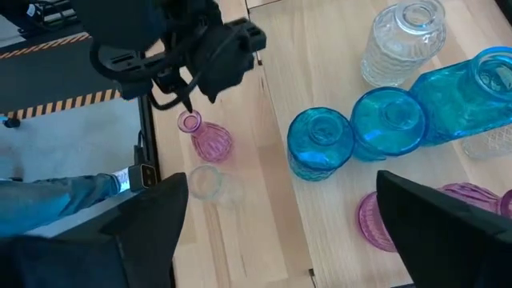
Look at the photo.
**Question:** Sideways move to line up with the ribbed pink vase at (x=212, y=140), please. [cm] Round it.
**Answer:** 8cm to the left.

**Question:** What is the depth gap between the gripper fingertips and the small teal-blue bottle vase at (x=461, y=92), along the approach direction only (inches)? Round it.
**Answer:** Approximately 5in.

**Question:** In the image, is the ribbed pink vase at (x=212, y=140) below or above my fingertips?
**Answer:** Above.

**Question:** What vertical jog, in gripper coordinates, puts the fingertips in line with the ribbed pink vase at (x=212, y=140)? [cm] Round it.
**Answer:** 9cm down.

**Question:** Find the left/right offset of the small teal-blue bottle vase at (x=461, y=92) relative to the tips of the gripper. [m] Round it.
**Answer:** 0.16m to the right.

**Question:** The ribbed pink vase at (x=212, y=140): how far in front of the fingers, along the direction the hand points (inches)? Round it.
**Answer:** Approximately 12in.

